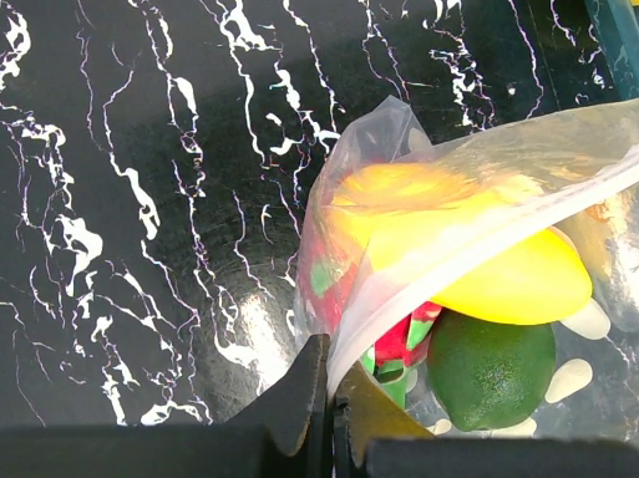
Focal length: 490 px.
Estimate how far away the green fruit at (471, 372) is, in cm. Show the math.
Physical span: about 6.1 cm
Edge pixels: (427, 366), (548, 384)
Span in pixels = sqrt((548 - 427)^2 + (384 - 366)^2) = 122 px
Distance = focal length * physical span / span in pixels = 490 * 6.1 / 122 = 24.5 cm
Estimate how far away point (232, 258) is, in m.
0.348
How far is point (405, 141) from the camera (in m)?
0.338
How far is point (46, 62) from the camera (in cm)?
34.0
